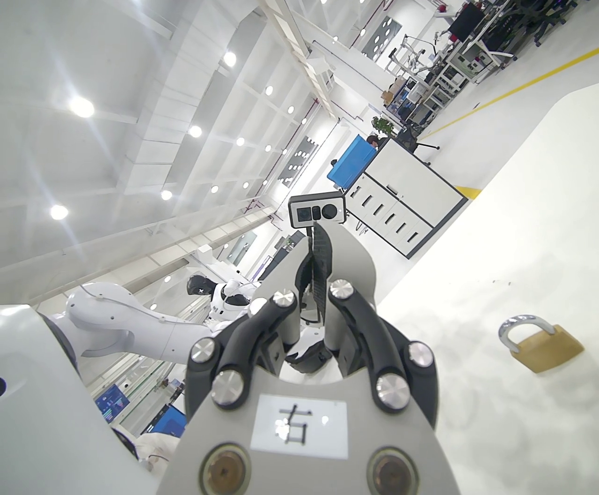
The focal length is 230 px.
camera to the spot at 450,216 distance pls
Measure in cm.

193.9 cm.

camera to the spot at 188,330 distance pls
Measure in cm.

50.6 cm.

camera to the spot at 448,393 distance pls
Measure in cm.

23.9 cm.

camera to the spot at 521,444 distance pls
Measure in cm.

14.8 cm.

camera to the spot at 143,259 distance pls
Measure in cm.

461.2 cm.

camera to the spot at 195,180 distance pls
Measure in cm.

457.8 cm.

